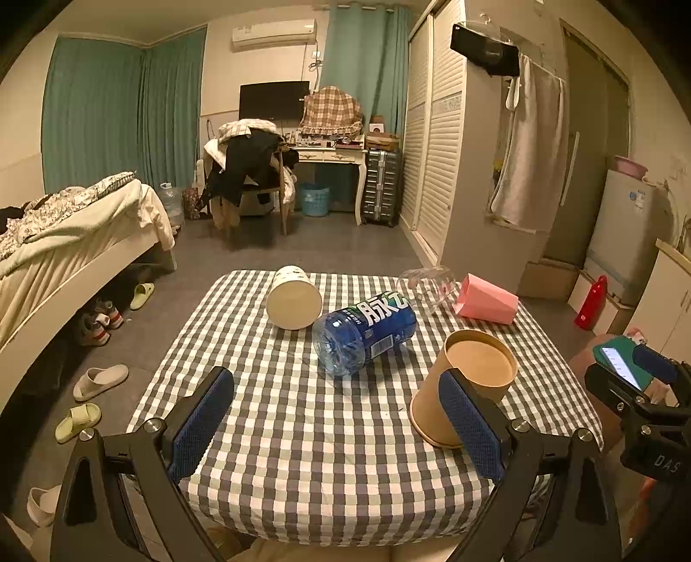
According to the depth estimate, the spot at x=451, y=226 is 4 ft from the camera.
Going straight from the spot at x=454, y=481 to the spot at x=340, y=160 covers 8 ft.
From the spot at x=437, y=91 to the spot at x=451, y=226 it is 4 ft.
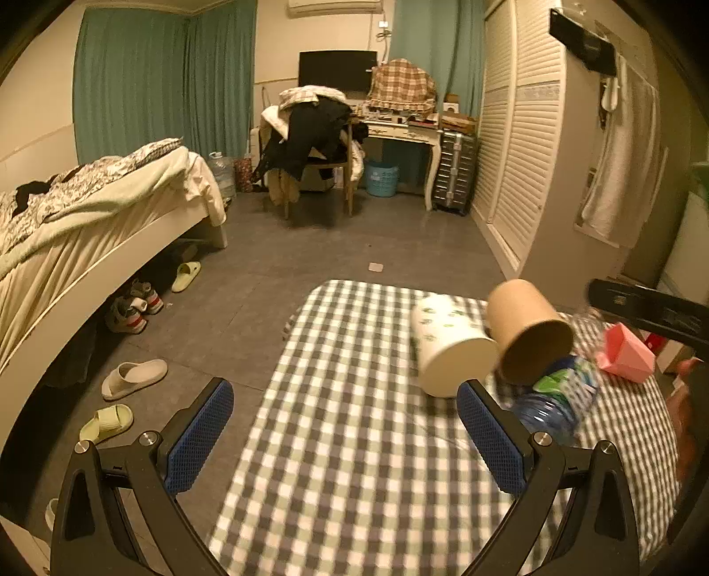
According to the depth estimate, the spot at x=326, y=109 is 4 ft from the camera.
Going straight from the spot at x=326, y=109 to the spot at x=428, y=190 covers 4 ft.
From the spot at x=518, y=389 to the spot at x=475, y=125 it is 9 ft.
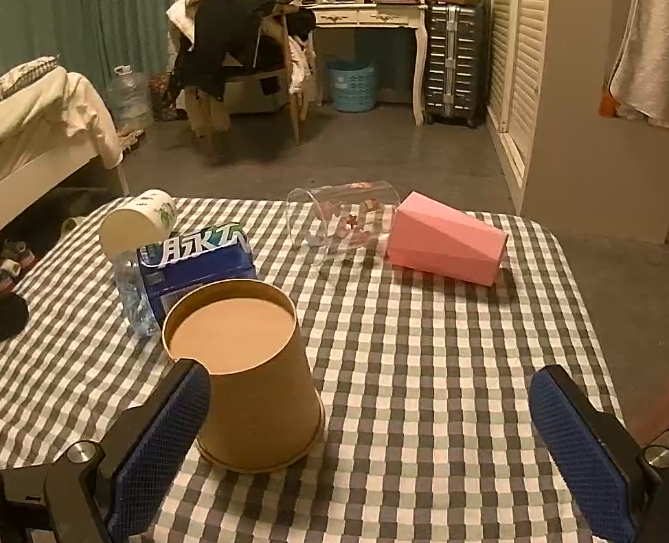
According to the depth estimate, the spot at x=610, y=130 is 4 ft from the camera.
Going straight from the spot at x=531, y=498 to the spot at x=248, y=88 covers 8 ft.
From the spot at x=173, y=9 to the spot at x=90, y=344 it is 6 ft.
